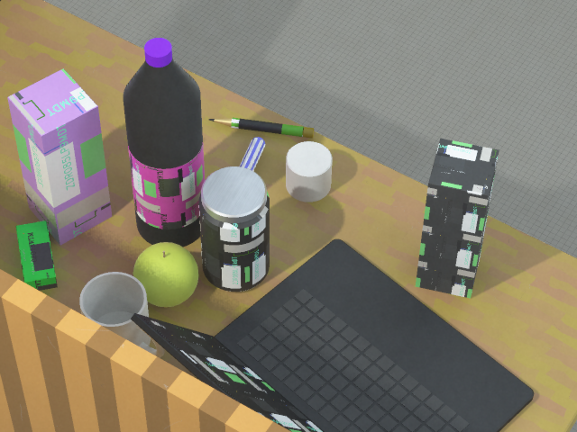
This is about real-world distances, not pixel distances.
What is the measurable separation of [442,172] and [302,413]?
31.5 cm

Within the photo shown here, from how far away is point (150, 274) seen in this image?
1.854 meters

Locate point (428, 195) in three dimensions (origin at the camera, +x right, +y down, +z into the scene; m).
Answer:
(0.158, -0.023, 1.784)

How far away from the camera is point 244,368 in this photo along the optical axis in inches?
71.23

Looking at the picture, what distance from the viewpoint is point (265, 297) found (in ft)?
6.229

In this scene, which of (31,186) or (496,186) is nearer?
(31,186)

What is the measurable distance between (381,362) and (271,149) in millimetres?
358

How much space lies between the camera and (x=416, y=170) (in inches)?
127.37

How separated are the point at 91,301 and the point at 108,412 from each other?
0.628 m

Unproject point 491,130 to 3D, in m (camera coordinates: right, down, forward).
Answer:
(0.423, -0.177, 3.303)

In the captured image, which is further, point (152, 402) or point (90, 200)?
point (90, 200)

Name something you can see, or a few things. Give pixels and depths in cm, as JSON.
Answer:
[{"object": "marker", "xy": [267, 127], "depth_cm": 206.5}, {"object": "jar", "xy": [234, 229], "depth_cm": 181.3}]

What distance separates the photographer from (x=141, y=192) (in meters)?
1.885

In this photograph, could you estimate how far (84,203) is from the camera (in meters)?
1.931

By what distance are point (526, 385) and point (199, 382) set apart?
762 mm

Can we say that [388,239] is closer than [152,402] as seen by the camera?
No

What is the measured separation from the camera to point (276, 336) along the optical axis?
1.864 metres

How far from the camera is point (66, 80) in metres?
1.846
